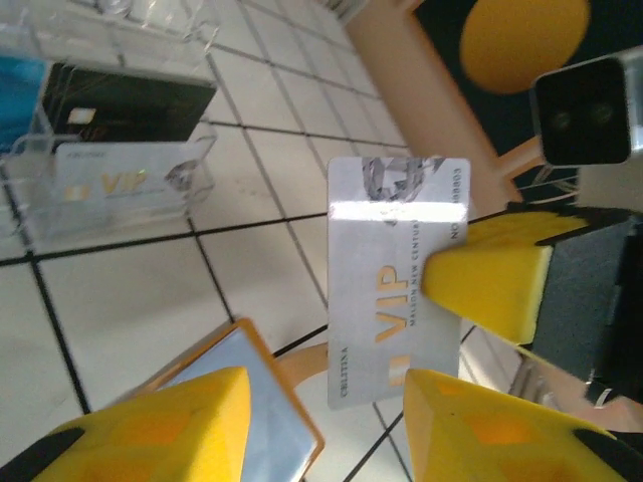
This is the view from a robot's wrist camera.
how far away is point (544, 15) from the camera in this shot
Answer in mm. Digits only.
604

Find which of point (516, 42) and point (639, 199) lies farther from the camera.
point (516, 42)

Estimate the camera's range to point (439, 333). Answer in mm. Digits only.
148

